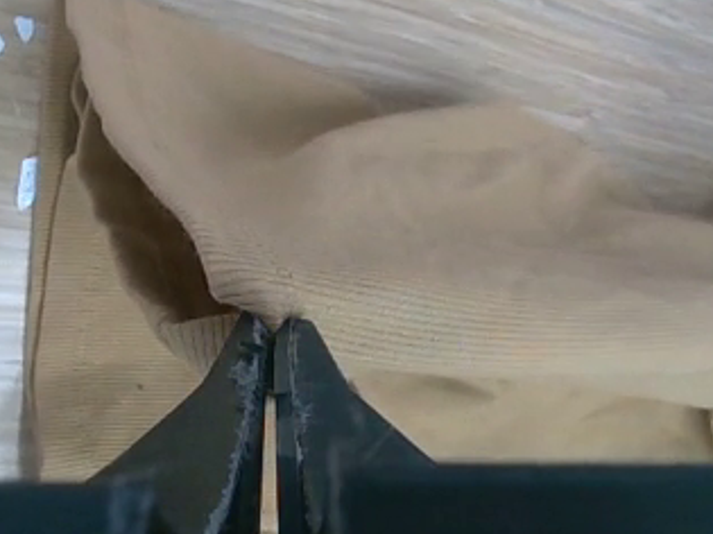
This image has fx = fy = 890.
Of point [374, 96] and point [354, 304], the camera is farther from point [374, 96].
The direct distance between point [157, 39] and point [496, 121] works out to 0.119 metres.
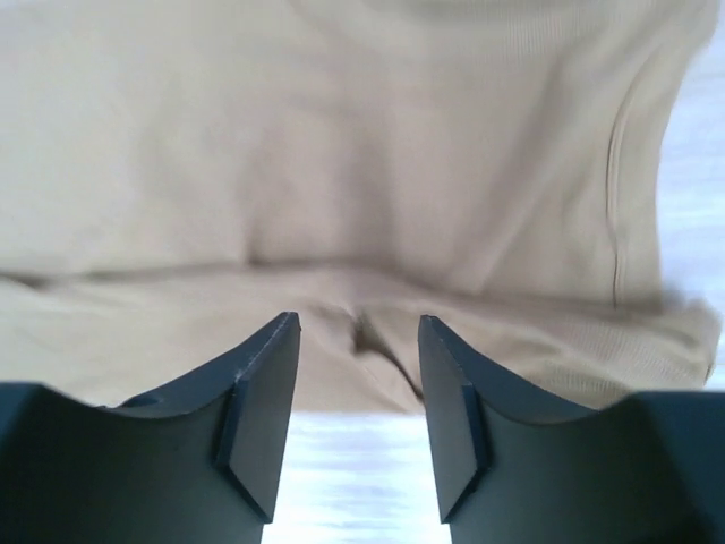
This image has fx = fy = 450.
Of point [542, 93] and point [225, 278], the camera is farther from point [225, 278].
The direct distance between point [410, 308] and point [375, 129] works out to 0.101 metres.
